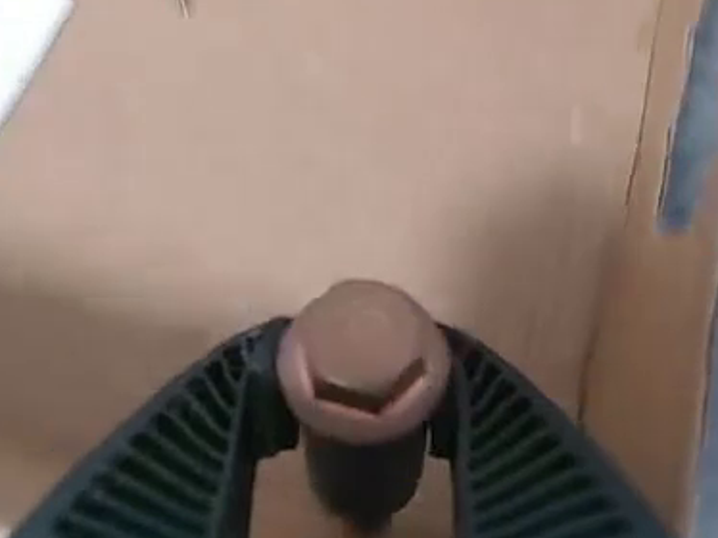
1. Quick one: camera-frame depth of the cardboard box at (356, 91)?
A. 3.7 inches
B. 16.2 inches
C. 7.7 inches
C
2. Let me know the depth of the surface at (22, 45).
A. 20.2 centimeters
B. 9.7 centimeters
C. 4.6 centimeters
A
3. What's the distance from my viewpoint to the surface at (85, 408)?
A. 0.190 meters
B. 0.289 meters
A
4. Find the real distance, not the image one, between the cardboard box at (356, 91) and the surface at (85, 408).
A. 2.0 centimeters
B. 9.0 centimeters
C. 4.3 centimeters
B
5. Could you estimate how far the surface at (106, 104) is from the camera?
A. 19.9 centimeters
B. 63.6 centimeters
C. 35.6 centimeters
A
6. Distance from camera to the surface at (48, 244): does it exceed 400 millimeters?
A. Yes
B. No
B
